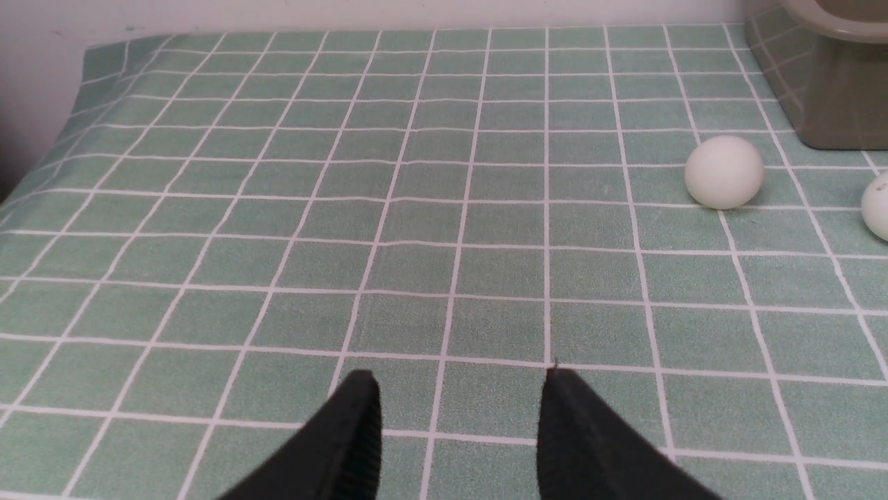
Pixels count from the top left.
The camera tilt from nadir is 47°.
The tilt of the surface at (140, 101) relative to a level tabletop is 0°.
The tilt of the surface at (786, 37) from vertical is 14°.
